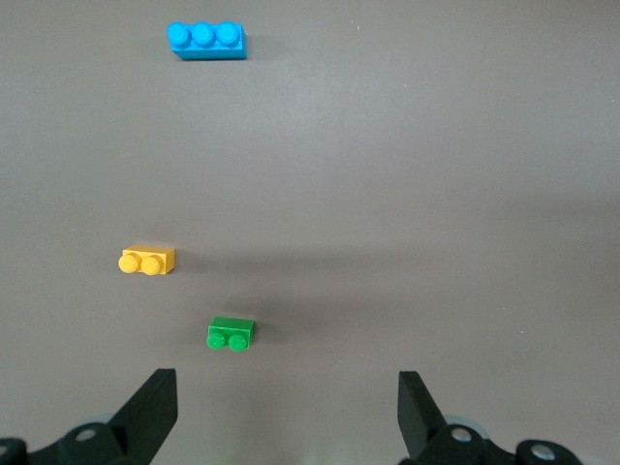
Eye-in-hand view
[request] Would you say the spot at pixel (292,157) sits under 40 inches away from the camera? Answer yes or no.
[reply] yes
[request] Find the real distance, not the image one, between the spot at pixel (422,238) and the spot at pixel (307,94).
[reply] 10.8 inches
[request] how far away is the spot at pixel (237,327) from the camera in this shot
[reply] 22.3 inches
